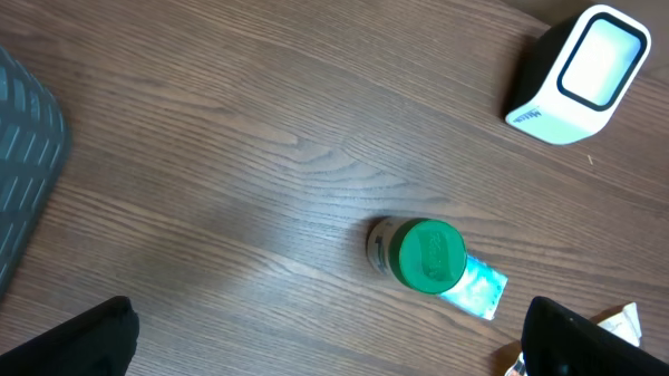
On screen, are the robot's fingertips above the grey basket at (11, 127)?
no
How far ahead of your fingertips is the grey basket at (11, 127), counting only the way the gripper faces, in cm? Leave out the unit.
14.6
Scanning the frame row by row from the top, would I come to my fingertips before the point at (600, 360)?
yes
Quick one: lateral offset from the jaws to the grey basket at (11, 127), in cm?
left: 18.7
